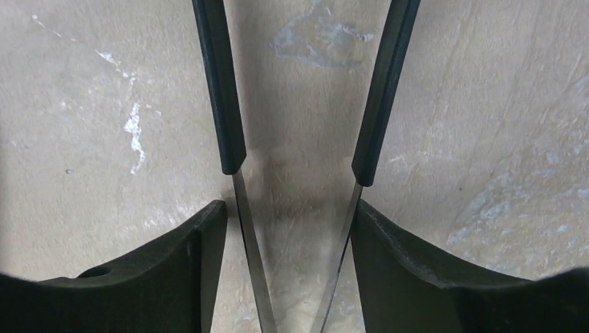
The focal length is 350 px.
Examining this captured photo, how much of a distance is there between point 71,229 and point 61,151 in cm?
3.7

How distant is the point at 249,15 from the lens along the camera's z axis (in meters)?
0.129

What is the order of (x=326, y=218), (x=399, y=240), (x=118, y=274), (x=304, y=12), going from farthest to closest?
(x=326, y=218)
(x=304, y=12)
(x=399, y=240)
(x=118, y=274)

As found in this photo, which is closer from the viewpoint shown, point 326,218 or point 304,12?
point 304,12

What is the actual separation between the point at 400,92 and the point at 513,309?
105mm

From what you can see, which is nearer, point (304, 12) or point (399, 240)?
point (399, 240)

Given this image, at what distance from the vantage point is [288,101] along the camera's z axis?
5.46 inches

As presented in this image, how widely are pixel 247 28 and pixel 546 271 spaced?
173 millimetres

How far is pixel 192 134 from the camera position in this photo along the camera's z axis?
5.62 inches

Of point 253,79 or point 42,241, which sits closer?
point 253,79

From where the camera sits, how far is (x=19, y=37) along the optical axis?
0.131 meters

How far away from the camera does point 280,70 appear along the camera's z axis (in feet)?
0.442

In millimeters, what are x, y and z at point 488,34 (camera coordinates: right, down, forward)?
(73, -49, 131)

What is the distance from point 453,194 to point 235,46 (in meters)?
0.110

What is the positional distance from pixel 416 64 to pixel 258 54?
60 millimetres

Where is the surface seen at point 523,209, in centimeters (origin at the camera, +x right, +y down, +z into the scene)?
(10.1, 1.9, 15.3)

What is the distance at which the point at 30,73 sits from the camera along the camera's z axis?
135 mm

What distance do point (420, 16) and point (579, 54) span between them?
0.064 metres

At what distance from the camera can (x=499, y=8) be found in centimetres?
12.8

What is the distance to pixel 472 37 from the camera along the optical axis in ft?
0.430

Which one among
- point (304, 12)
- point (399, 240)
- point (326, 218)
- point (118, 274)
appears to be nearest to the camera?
point (118, 274)

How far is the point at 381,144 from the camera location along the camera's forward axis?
0.440ft

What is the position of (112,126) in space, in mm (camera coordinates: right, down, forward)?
(-74, -16, 142)
